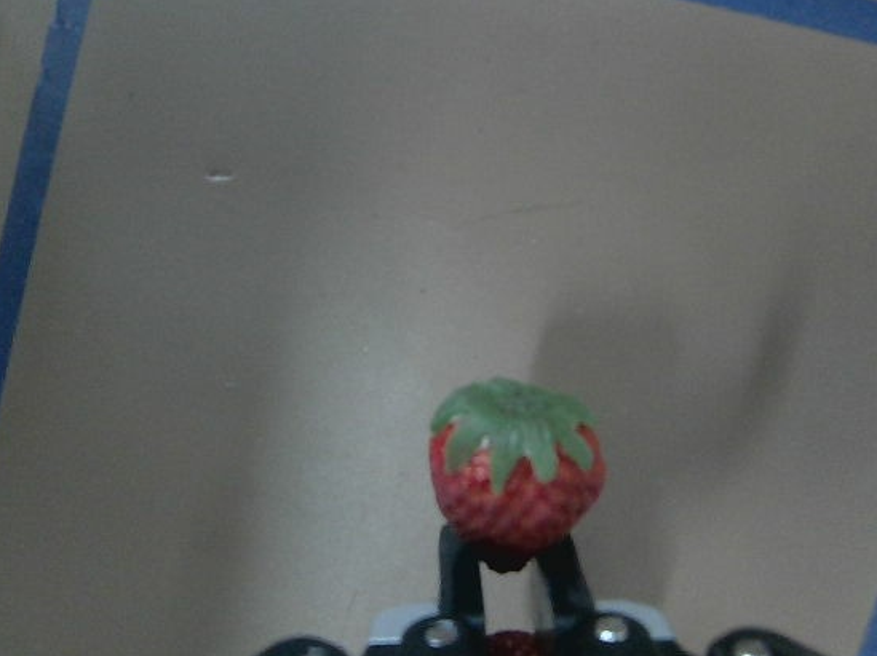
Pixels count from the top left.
[INFO] the strawberry at column 518, row 470 span across: 3.3 centimetres
[INFO] the strawberry at column 518, row 470 depth value: 13.0 centimetres
